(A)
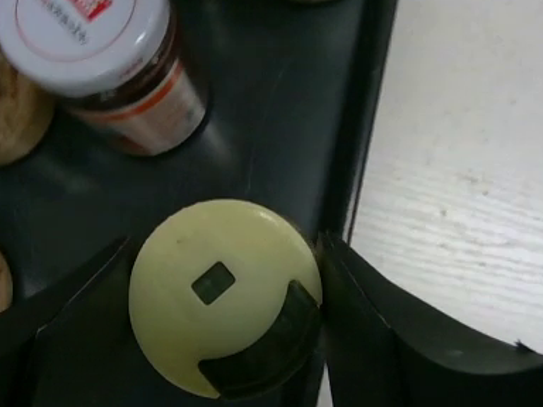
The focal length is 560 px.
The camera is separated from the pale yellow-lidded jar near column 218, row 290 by 12.9 cm.
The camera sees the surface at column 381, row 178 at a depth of 26.4 cm.
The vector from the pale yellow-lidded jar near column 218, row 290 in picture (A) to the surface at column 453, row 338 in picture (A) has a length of 6.1 cm.
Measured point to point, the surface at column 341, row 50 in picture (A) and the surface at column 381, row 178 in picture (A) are 6.8 cm apart.
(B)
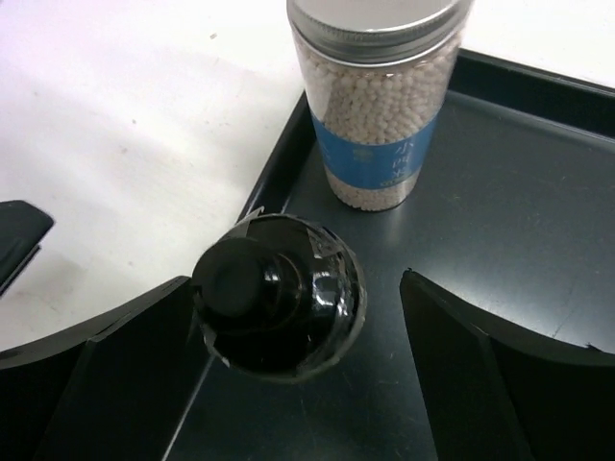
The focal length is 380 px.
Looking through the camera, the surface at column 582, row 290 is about 21.2 cm away.
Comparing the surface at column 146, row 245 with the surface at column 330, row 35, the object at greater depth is the surface at column 146, row 245.
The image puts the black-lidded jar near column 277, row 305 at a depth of 9.9 cm.
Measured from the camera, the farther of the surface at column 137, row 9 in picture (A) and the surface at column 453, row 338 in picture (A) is the surface at column 137, row 9 in picture (A).
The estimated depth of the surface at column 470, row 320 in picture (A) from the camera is 24.9 cm.
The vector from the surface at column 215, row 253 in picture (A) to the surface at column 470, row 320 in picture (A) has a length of 16.0 cm.
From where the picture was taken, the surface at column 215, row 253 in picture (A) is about 13.1 cm away.
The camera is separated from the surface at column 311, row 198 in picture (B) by 25.0 cm.
